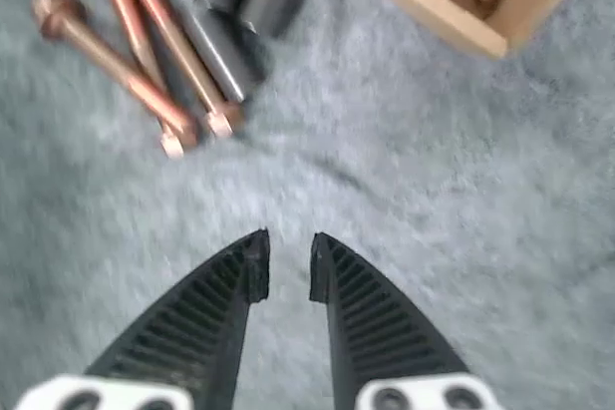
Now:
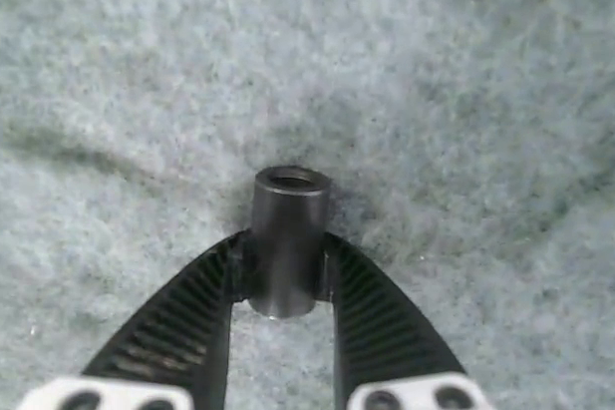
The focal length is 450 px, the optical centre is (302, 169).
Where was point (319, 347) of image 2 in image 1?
[434, 313]
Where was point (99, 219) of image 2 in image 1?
[329, 201]
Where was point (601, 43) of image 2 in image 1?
out of view
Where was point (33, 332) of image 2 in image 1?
hidden
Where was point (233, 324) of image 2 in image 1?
hidden
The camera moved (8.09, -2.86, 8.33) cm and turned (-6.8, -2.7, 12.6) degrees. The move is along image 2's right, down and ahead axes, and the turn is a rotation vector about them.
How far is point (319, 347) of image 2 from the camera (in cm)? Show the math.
Match in image 1: (434, 313)
Lens distortion: small
Corrected for the turn = (434, 313) rotated by (6.8, 2.7, -12.6) degrees = (476, 224)
Disparity in x = 476 - 319 = 157 px
Pixels from centre = 476 - 302 = 174 px
Depth = (focal length * move right - pixels from centre * move ahead) / disparity = (450 * 8.09 - 174 * 8.33) / 157 = (3640.5 - 1449.42) / 157 = 2191.08 / 157 = 14.0 cm
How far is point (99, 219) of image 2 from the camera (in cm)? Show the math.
Match in image 1: (329, 201)
Lens distortion: small
Corrected for the turn = (329, 201) rotated by (6.8, 2.7, -12.6) degrees = (351, 139)
Disparity in x = 351 - 99 = 252 px
Pixels from centre = 351 - 302 = 49 px
Depth = (focal length * move right - pixels from centre * move ahead) / disparity = (450 * 8.09 - 49 * 8.33) / 252 = (3640.5 - 408.17) / 252 = 3232.33 / 252 = 12.8 cm
